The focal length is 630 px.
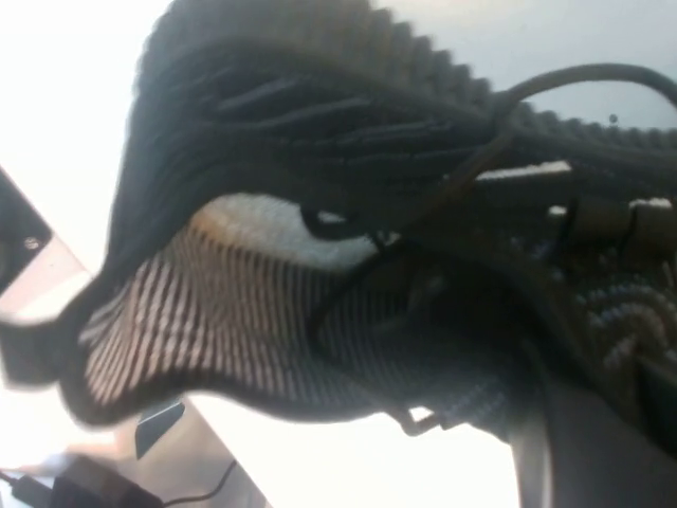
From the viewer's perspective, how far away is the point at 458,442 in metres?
0.299

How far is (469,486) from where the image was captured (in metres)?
0.303

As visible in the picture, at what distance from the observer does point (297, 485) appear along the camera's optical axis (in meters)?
0.333

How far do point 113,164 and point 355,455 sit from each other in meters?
0.195

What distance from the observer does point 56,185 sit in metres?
0.347

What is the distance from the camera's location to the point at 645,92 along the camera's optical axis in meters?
0.258

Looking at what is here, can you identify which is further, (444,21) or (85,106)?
(85,106)

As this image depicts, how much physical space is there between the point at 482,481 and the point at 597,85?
18.3cm

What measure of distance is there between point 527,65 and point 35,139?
254 mm

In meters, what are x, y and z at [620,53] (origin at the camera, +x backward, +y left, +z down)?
(-0.259, -0.117, -0.084)

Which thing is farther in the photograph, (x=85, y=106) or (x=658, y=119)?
(x=85, y=106)

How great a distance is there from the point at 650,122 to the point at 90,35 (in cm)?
26.7

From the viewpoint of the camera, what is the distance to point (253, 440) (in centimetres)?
33.7

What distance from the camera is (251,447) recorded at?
33.8 cm

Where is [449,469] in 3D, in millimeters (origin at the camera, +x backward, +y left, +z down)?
(-304, -57, 99)

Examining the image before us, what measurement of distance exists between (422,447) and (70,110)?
249 millimetres

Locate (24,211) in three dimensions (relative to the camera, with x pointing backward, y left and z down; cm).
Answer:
(-35.6, 16.9, -2.8)

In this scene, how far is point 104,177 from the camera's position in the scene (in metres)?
0.339

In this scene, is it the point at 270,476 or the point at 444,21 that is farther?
the point at 270,476

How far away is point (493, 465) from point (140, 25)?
0.892 feet

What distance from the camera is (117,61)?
0.325 meters
